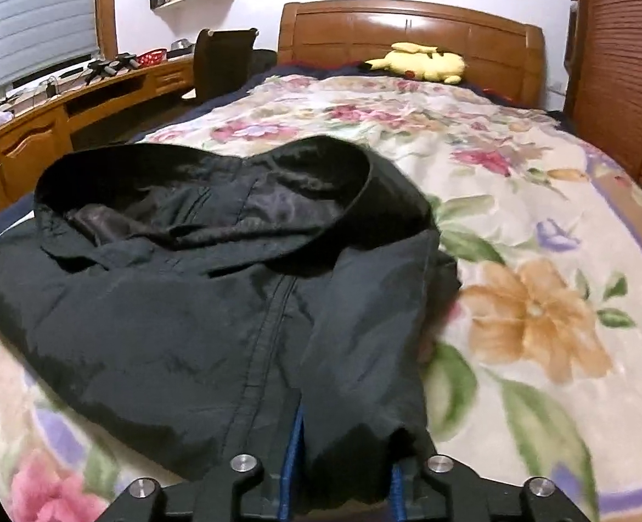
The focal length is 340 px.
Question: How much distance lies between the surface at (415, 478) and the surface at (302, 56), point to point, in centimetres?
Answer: 198.3 cm

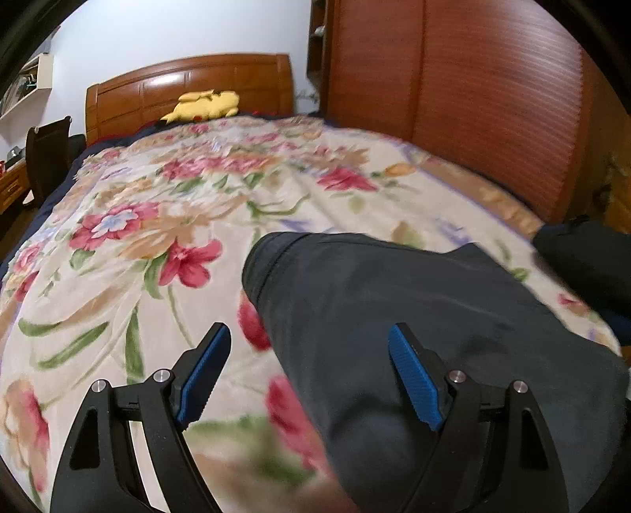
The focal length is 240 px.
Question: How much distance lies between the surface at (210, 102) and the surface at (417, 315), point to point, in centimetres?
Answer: 146.2 cm

